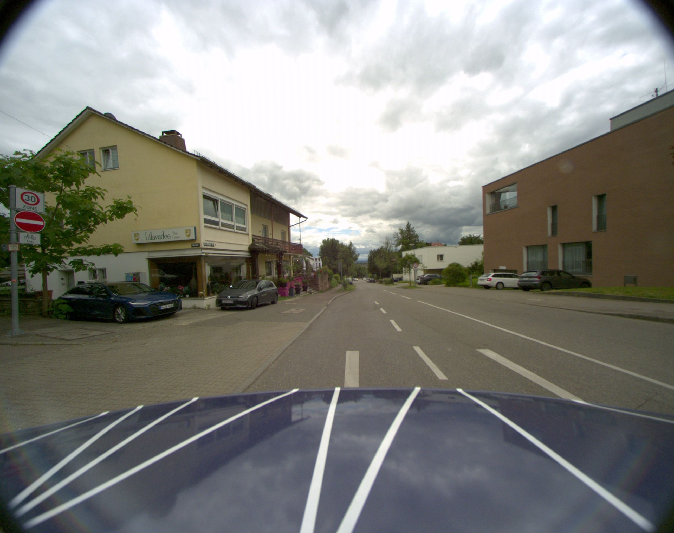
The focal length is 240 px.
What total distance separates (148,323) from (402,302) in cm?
1182

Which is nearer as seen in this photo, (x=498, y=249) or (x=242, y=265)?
(x=242, y=265)

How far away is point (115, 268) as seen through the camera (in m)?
12.1

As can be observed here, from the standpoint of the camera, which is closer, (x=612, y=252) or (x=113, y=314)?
(x=113, y=314)

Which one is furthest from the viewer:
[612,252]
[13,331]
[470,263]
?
[470,263]

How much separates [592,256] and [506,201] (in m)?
9.71

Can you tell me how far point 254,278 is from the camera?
15.4 m

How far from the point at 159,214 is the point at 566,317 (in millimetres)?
17593

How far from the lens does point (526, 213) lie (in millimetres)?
22182

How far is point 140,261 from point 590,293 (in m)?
22.6

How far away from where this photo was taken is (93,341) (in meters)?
6.24

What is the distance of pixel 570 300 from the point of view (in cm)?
1206

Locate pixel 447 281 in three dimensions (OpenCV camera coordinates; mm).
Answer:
(12978, 1480, 28033)

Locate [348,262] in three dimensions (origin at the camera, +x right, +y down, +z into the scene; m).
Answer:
(1.31, -0.82, 31.03)

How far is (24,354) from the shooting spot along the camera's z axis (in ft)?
17.6

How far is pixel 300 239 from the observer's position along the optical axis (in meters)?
25.2

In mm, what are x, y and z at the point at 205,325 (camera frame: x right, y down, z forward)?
(-4680, 1972, 8311)

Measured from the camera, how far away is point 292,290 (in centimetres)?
1962

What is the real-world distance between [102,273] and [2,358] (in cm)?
914

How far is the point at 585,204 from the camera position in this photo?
692 inches

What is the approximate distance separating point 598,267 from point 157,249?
92.0 ft

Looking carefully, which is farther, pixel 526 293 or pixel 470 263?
pixel 470 263

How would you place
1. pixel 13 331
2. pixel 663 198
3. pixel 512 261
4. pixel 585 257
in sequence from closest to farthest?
1. pixel 13 331
2. pixel 663 198
3. pixel 585 257
4. pixel 512 261
